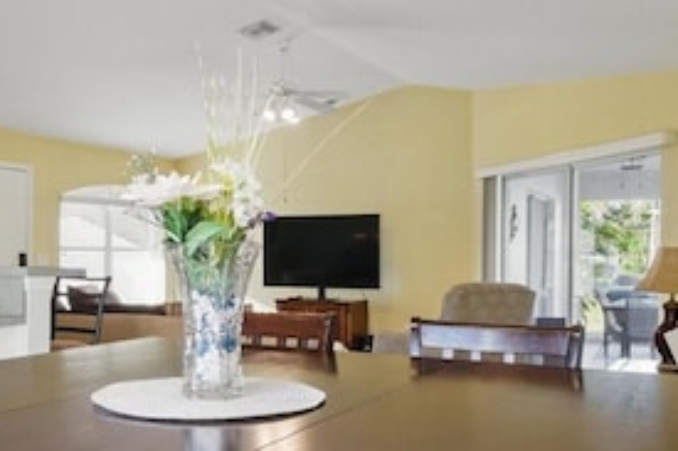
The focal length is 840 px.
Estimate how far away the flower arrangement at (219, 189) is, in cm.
154.9
